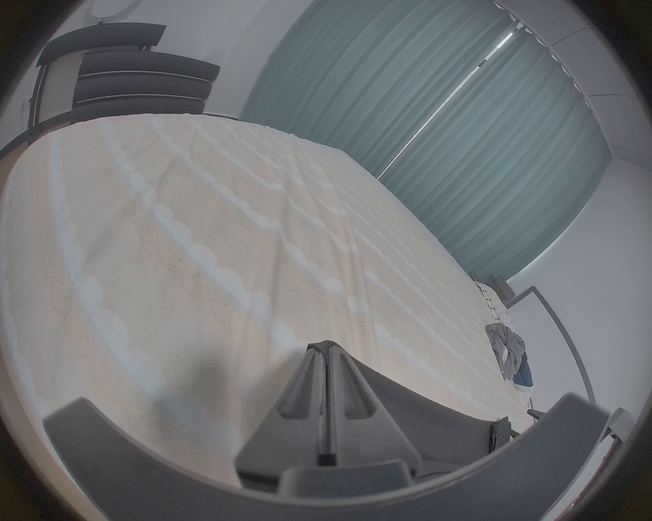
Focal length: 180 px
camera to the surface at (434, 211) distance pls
133.7 cm.
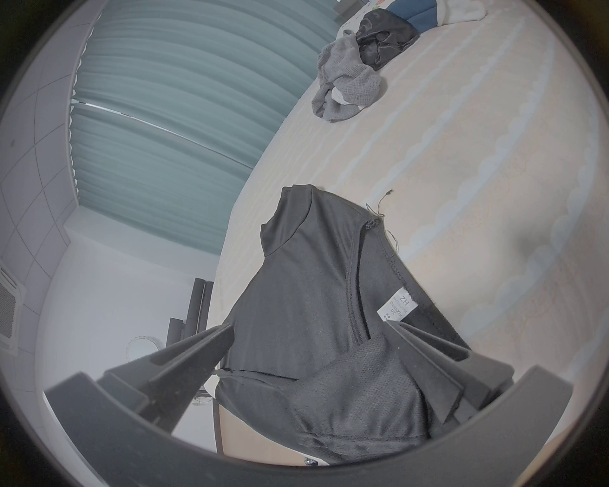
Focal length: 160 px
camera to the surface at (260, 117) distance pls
115.0 cm.
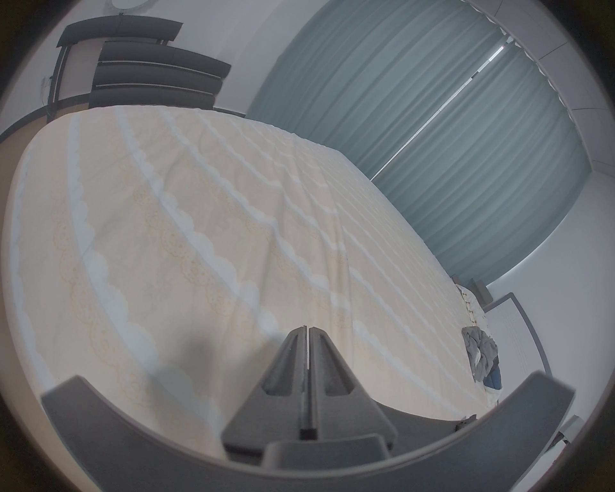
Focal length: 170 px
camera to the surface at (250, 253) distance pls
14.6 cm.
